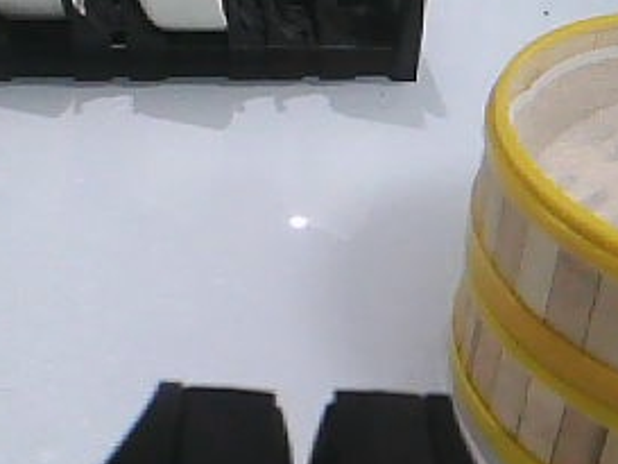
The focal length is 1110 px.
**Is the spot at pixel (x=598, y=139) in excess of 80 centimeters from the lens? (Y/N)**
N

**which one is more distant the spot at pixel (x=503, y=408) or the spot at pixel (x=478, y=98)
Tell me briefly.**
My answer is the spot at pixel (x=478, y=98).

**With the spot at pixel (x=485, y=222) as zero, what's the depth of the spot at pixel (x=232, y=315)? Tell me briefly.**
The spot at pixel (x=232, y=315) is 8.3 centimeters farther back.

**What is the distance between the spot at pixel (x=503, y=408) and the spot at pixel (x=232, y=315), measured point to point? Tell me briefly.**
I'd say 14.0 centimeters.

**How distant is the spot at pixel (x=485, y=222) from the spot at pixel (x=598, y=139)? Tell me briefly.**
Approximately 6.9 centimeters.

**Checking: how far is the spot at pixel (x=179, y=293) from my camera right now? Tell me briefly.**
Somewhere near 53.0 centimeters.

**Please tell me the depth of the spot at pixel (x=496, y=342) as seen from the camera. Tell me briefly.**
Around 43.6 centimeters.

